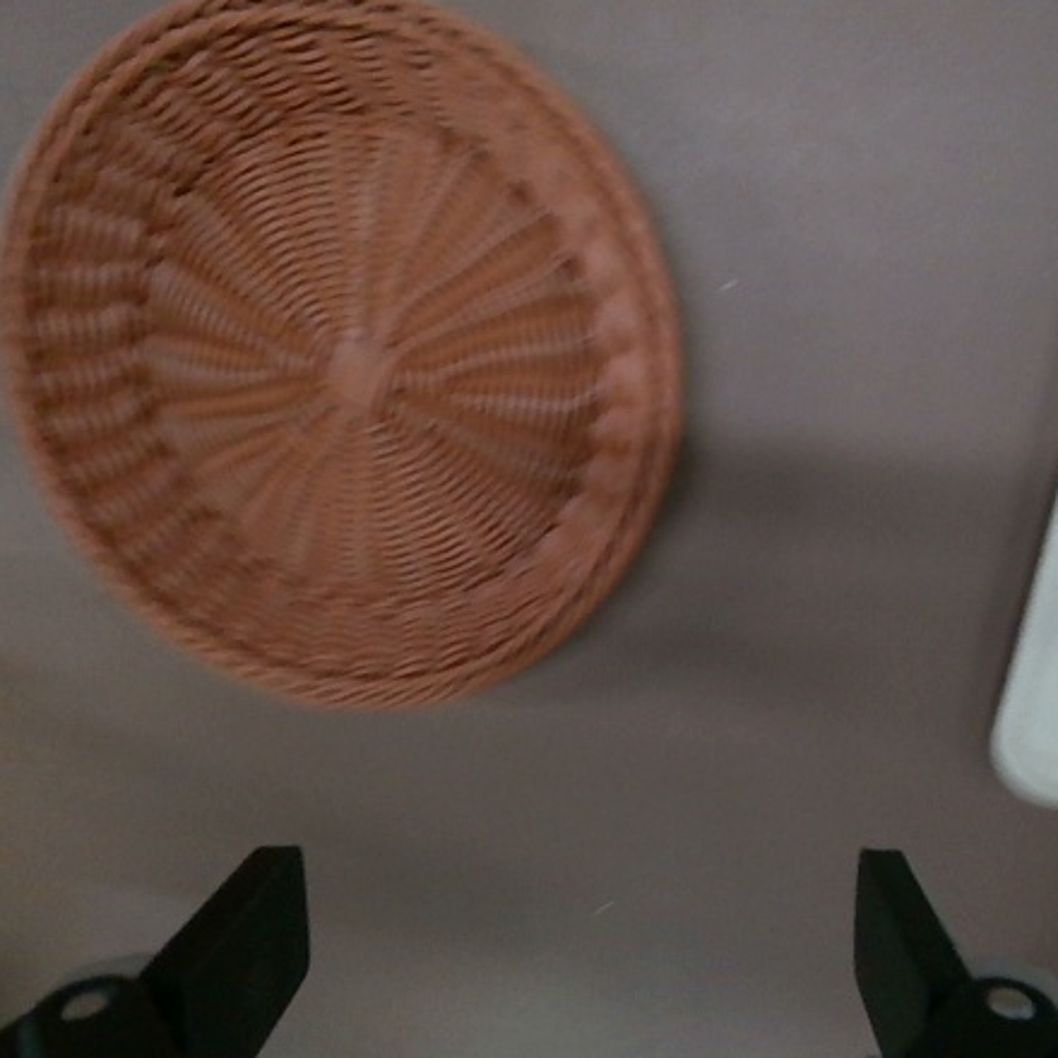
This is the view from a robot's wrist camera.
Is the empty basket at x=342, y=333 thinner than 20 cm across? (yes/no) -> no
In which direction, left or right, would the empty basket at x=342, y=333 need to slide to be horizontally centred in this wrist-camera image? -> right
